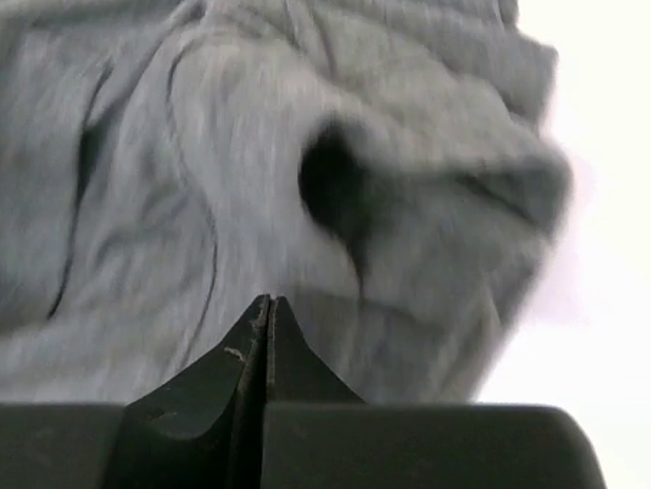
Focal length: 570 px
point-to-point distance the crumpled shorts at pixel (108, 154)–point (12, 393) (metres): 0.08
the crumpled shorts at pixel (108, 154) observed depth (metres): 0.16
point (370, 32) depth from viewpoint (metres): 0.16
